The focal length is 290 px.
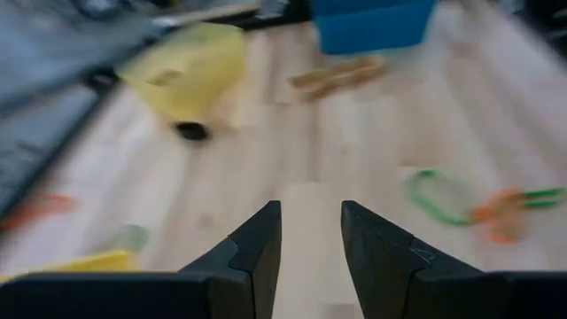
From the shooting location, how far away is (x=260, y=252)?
0.066 m

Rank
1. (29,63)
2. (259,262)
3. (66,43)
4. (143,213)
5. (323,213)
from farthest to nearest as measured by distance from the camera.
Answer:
(66,43), (29,63), (143,213), (323,213), (259,262)

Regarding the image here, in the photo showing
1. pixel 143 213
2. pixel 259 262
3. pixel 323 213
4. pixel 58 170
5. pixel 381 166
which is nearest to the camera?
pixel 259 262

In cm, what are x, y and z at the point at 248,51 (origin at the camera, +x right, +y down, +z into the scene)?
(-7.5, -22.0, 57.1)

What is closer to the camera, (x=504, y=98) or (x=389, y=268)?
(x=389, y=268)

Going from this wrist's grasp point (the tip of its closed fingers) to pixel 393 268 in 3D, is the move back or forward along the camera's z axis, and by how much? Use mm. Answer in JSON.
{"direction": "back", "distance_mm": 44}

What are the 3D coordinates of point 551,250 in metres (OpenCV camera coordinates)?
(0.215, 0.071, 0.230)

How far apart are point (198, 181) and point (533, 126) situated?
39.4 centimetres

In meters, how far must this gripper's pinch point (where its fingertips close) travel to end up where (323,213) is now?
0.190

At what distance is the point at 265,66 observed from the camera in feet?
1.708

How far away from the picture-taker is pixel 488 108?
1.137ft

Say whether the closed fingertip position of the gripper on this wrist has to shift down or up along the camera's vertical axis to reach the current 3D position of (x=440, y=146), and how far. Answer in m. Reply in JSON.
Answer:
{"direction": "up", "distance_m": 0.037}

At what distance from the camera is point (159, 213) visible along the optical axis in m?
0.337

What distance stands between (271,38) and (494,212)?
0.500 meters

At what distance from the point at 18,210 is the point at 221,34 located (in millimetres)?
408

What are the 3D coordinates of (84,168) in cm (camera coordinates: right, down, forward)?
(-29.9, 1.0, 42.2)

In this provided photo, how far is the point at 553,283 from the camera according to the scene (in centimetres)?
3.5

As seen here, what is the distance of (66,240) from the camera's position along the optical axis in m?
0.336

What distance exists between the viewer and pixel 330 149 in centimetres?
35.3

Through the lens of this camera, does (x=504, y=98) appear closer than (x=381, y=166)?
No

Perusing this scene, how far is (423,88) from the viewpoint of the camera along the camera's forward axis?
39.6 centimetres

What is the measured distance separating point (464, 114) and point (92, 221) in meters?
0.475

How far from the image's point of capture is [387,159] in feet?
1.065

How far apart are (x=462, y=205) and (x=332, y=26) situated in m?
0.336

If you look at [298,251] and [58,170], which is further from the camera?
[58,170]

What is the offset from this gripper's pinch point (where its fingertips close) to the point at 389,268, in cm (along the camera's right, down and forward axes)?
(1.4, 0.6, -4.2)

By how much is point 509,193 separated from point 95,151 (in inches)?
21.22
